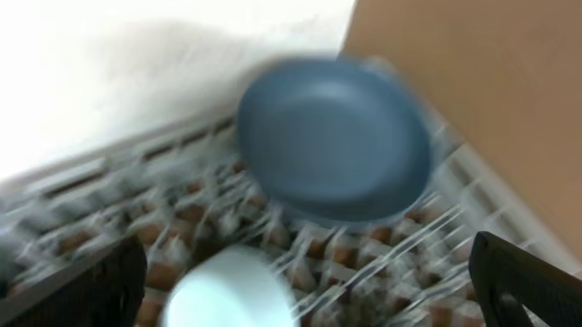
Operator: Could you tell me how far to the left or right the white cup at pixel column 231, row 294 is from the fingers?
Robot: left: 5.4cm
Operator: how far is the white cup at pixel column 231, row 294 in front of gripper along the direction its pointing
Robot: ~11.2cm
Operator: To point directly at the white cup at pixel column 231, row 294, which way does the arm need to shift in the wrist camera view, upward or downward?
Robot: down
